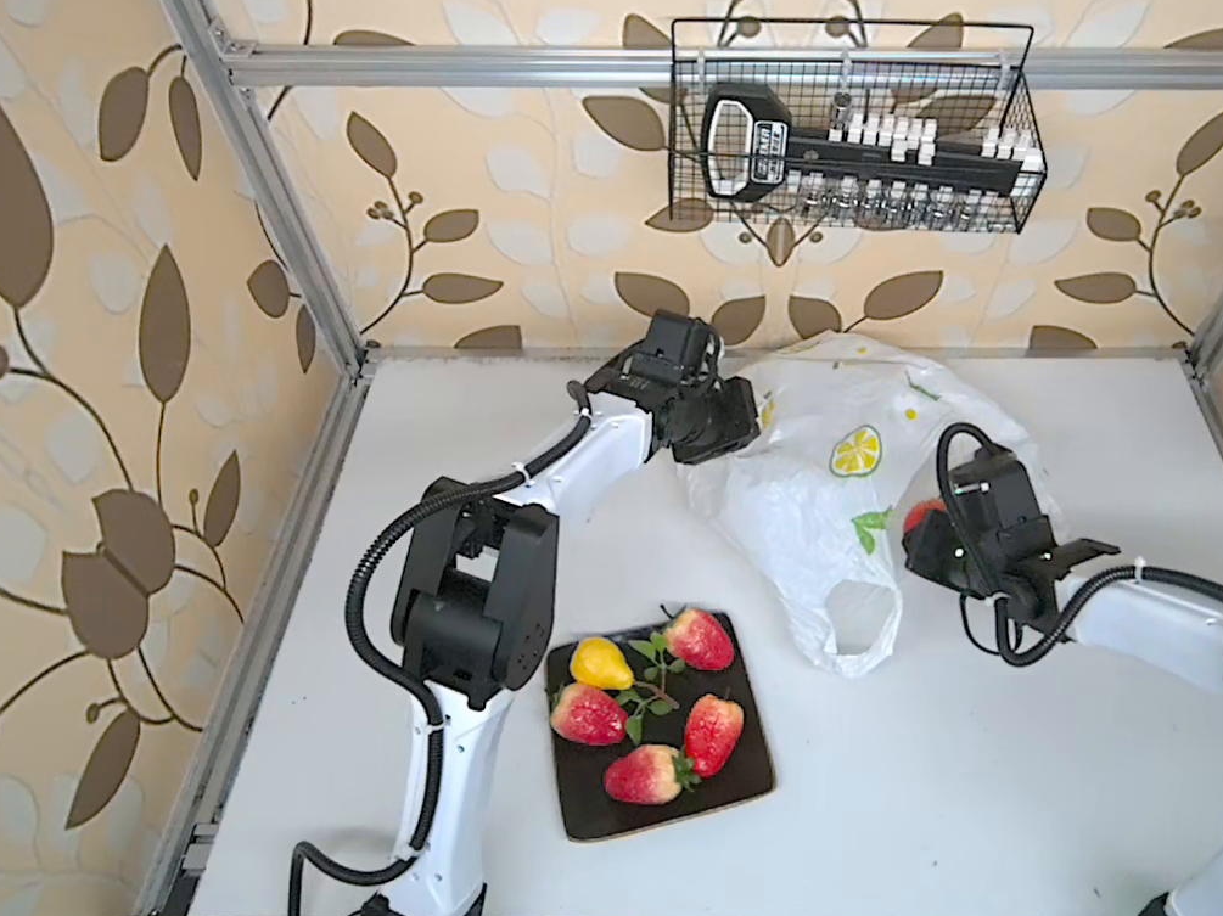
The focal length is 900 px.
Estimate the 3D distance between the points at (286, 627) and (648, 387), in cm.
52.6
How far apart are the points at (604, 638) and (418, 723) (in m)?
0.333
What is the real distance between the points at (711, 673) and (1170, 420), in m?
0.708
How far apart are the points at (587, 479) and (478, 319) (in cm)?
64.5
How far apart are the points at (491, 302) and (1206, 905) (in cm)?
100.4
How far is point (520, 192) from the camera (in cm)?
107.5
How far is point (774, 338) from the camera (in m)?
1.252
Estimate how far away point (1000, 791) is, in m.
0.867
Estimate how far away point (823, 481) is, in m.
0.902
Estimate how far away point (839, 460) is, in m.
0.922
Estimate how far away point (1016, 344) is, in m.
1.256
